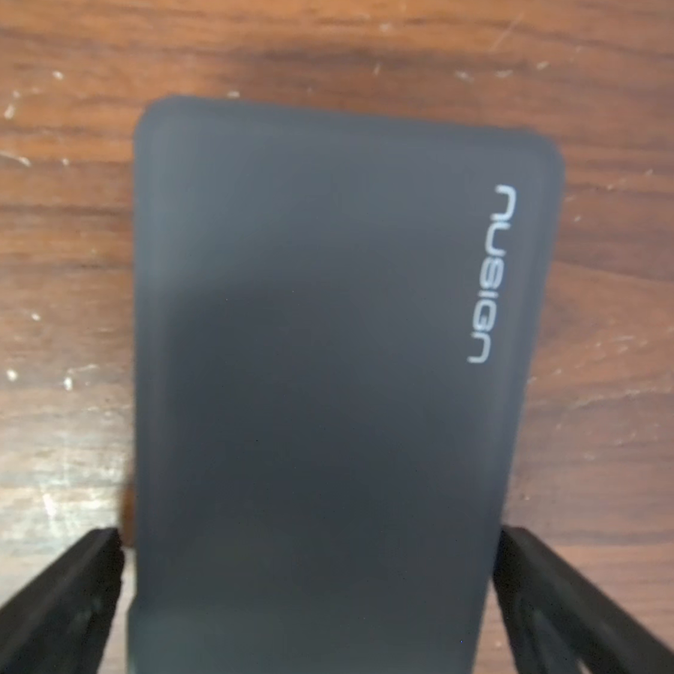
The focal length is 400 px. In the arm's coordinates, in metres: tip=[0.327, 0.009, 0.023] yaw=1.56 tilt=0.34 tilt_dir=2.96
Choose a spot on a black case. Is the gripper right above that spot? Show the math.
Black case: pixel (286, 583)
Where the gripper would land: (293, 553)
Offset right in the image ~ -0.003 m
Offset up in the image ~ 0.007 m (measured parallel to the ground, though from here the point appears below the landing spot)
Image right, in the arm's axes = (cos(yaw), sin(yaw)) = (cos(1.56), sin(1.56)) = (0.011, 1.000)
Image up, in the arm's axes = (-sin(yaw), cos(yaw)) = (-1.000, 0.011)
Move = offset right * image right + offset up * image up = -0.003 * (0.011, 1.000) + 0.007 * (-1.000, 0.011) = (-0.007, -0.003) m
New position = tip + move = (0.327, 0.009) + (-0.007, -0.003) = (0.320, 0.006) m
Distance to move = sqrt((-0.007)**2 + (-0.003)**2) = 0.008 m
Lined up (within 0.02 m)? 0.008 < 0.02, so yes
